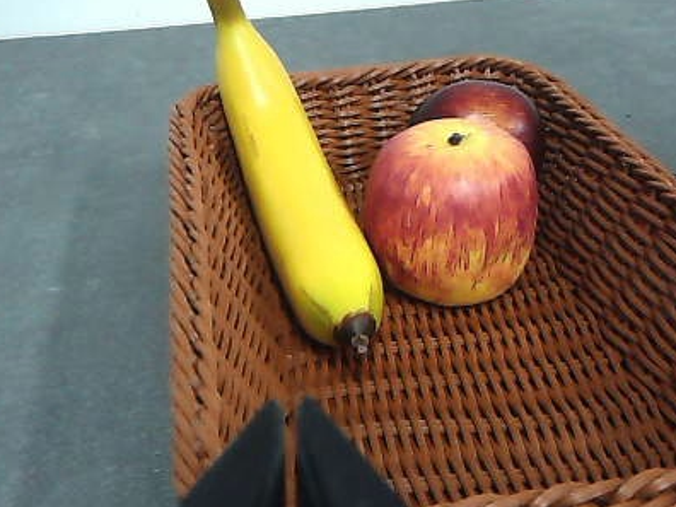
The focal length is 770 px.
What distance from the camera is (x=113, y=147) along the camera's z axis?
18.85 inches

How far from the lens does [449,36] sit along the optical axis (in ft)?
2.106

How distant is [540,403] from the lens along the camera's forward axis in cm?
28.5

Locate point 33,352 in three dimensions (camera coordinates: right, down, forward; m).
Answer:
(-0.127, 0.041, 0.318)

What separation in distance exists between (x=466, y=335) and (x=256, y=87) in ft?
0.490

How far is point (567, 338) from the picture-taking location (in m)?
0.314

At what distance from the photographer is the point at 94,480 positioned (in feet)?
0.865

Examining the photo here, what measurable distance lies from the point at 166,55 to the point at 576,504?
52.9cm

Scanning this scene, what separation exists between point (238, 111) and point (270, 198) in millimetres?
58

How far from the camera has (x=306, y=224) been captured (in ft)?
0.998

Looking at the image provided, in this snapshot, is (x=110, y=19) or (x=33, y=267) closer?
(x=33, y=267)

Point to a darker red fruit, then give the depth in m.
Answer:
(483, 104), 0.355 m

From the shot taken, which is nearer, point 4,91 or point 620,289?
point 620,289

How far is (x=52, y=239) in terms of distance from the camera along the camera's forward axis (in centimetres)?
39.1

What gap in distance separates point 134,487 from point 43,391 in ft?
0.213

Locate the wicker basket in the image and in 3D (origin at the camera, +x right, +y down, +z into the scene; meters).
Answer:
(246,391), at (-0.029, 0.045, 0.249)

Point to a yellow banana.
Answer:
(287, 168)

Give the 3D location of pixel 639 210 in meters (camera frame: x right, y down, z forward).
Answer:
(0.118, -0.017, 0.313)

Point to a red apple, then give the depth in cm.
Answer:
[449,210], 29.4 cm

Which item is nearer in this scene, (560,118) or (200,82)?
(560,118)

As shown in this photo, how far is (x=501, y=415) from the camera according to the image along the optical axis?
280mm
